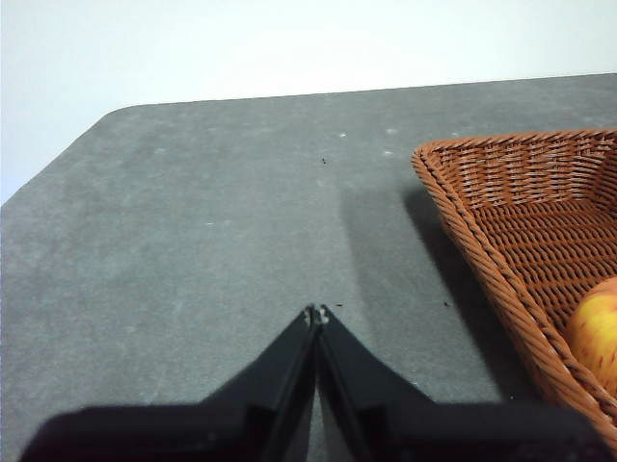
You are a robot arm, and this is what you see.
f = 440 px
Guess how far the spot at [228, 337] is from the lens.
The depth is 28.3 centimetres.

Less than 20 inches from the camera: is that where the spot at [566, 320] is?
yes

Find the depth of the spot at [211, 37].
Its depth is about 68.4 centimetres.

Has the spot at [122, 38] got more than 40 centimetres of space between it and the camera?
yes

